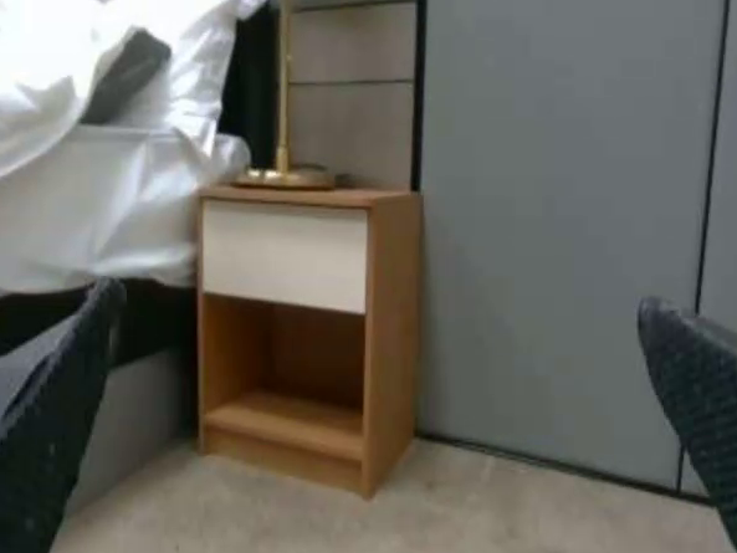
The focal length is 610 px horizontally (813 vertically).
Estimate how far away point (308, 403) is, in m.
1.340
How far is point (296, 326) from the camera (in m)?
1.446
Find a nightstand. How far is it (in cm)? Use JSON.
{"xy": [308, 274], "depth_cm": 110.8}
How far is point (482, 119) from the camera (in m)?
1.233
